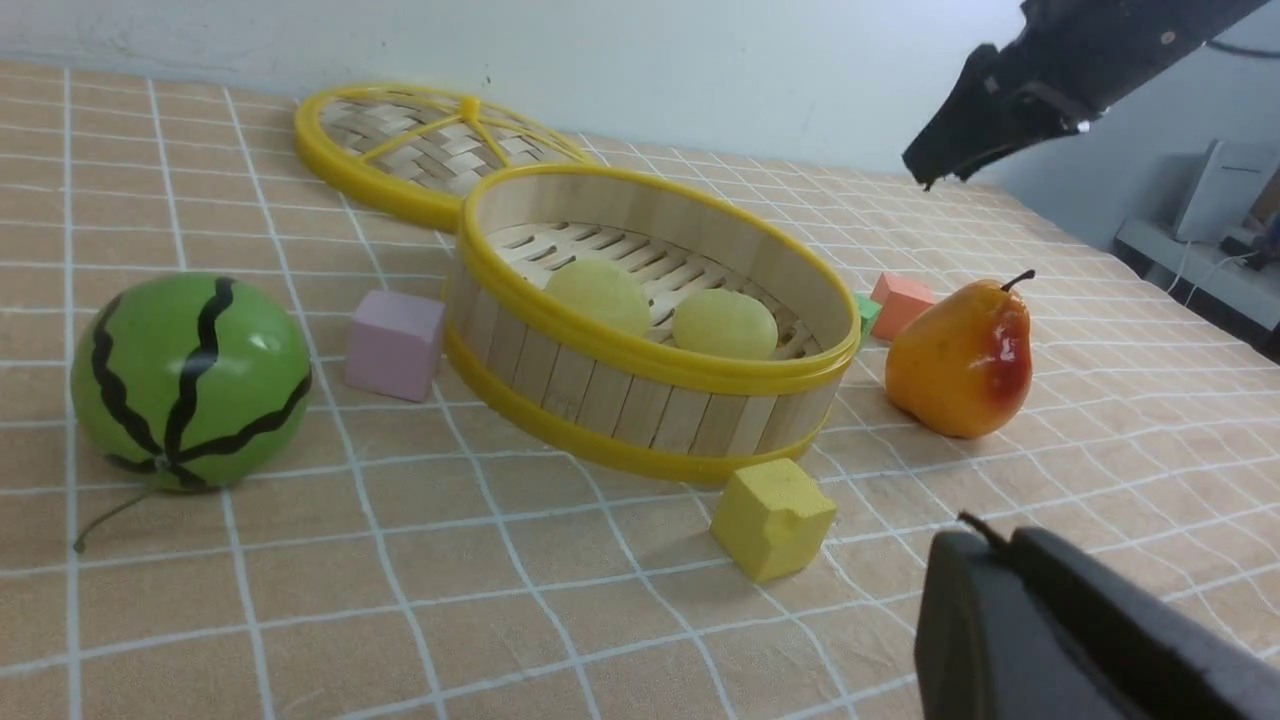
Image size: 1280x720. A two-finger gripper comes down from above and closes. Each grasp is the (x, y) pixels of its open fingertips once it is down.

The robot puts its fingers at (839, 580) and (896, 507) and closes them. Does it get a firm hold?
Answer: No

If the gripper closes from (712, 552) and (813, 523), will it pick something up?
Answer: Yes

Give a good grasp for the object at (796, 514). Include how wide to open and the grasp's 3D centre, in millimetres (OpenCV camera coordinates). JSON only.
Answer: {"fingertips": [[700, 528], [829, 547]], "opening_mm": 61, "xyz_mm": [53, 73, 394]}

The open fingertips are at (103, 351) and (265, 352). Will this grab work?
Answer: No

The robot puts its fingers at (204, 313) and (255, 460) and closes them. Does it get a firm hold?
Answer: Yes

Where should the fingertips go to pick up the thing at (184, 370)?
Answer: [[64, 409], [321, 364]]

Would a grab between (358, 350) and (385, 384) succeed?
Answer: No

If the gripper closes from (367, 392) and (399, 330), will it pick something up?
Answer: Yes

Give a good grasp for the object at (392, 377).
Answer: [[337, 337], [414, 402]]

